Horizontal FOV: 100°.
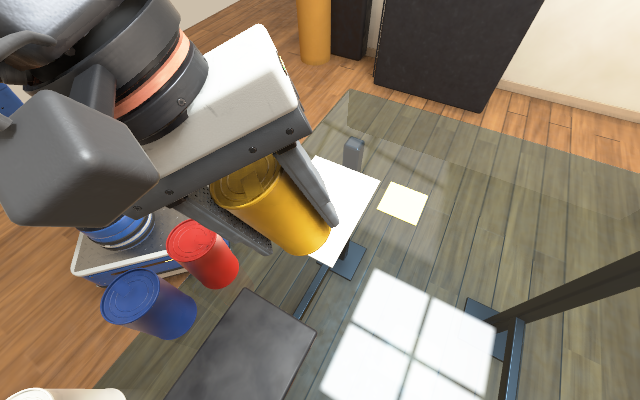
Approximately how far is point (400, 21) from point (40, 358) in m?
2.429

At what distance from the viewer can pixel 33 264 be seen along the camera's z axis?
1272 millimetres

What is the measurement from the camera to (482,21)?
1.469 metres

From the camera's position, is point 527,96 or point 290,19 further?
point 290,19

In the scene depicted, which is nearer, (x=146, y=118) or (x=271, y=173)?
(x=146, y=118)

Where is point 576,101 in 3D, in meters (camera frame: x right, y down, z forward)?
(1.750, -0.672, 1.828)

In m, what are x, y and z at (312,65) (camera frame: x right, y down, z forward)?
(-0.063, -1.135, 2.261)

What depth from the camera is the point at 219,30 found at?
2.682 meters

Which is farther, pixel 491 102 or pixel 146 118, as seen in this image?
pixel 491 102

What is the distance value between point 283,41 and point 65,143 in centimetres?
288.7

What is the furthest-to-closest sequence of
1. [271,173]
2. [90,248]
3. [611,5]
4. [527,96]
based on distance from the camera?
[527,96] → [611,5] → [90,248] → [271,173]

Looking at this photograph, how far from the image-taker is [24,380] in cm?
100.4

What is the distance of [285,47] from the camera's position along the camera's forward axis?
2452 millimetres

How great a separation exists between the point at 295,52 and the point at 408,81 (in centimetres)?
108.5

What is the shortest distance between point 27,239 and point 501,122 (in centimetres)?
281.8

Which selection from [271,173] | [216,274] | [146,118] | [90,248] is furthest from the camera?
[90,248]

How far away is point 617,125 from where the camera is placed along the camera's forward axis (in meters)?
1.753

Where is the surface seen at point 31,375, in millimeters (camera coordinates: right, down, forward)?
(-1090, 663, 1013)

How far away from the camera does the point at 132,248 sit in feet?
3.326

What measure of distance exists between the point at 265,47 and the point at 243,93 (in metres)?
0.025

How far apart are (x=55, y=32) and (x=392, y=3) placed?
77.73 inches

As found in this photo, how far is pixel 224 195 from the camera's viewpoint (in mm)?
210

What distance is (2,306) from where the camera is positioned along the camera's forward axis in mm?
1163
